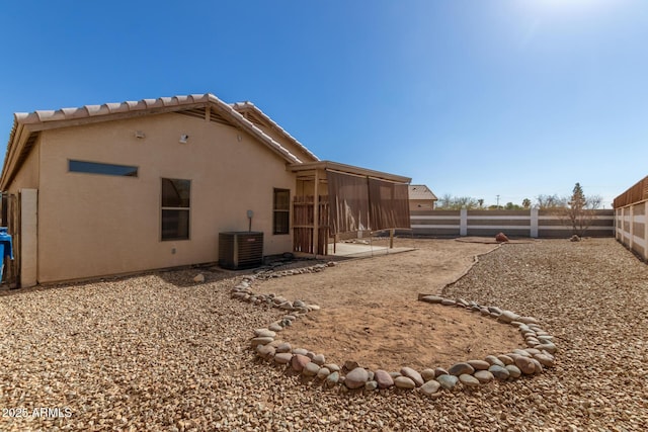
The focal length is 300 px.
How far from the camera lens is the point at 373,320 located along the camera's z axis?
387 cm

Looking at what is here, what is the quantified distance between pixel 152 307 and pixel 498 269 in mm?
7499

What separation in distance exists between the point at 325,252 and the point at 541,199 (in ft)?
94.2

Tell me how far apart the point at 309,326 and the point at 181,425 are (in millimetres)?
1886

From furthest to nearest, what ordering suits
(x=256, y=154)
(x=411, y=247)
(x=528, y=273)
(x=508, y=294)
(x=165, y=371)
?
(x=411, y=247) > (x=256, y=154) > (x=528, y=273) > (x=508, y=294) > (x=165, y=371)

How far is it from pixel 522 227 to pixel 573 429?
1935 cm

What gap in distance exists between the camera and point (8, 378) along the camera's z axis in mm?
2441

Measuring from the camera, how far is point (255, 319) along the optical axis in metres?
3.95

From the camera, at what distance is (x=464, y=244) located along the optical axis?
1412cm

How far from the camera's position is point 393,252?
10.7 meters

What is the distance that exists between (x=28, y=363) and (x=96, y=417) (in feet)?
4.35

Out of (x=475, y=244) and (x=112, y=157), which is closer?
(x=112, y=157)

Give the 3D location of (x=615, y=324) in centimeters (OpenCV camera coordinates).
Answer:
(364, 136, 371)

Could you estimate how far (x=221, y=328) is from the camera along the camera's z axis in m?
3.64

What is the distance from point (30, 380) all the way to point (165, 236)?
15.3ft

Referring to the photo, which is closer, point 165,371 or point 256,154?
point 165,371

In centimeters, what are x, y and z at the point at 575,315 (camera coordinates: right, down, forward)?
(346, 136, 407)

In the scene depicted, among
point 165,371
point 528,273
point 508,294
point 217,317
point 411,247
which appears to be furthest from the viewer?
point 411,247

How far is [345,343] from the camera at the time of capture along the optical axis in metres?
3.15

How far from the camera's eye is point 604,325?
368 centimetres

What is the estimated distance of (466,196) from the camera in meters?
36.9

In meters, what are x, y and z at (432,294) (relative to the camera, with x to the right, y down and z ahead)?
(1.83, 1.33, 4.99)
